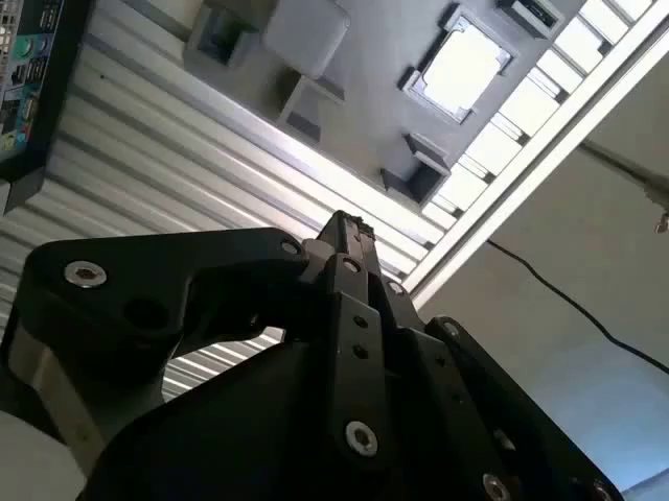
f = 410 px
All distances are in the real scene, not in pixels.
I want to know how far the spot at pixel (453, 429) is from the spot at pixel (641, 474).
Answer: Straight line: 2805 millimeters.
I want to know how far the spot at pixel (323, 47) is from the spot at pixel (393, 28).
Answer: Straight line: 145 millimeters.
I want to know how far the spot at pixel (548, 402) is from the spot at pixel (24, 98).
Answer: Straight line: 2023 millimeters.
